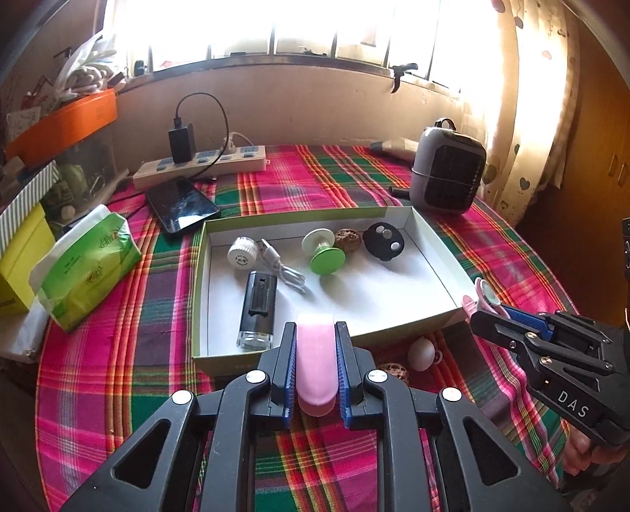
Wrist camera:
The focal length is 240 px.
Euclidean distance the black key fob seen at (384,241) to the point at (215,284) (mm): 175
the plain pink strip seen at (315,354) to the green spool seen at (324,252) dist (mm): 125
point-to-point distance the black lighter-like block seen at (258,305)–the phone seen at (181,207) (mm): 207
3D dist the white open box seen at (440,244) to the walnut seen at (347,238) (mm): 103
the white round cap seen at (242,254) depth (from camera) (mm): 213
depth to the walnut seen at (347,238) (mm): 240
the black key fob seen at (384,241) depth value (mm): 248
depth reading for the plain pink strip seen at (315,354) (mm): 97
